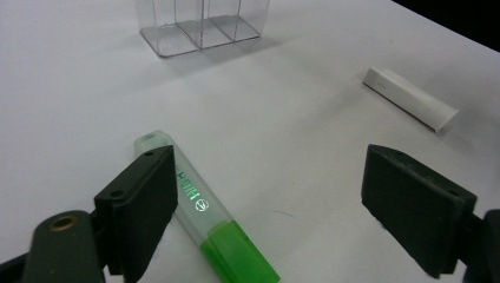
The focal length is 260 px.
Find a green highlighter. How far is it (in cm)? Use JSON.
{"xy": [203, 215], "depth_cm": 14.4}
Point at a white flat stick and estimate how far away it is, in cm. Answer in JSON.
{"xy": [409, 99], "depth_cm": 24.9}
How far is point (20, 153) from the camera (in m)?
0.159
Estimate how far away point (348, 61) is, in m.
0.307
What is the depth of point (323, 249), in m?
0.156
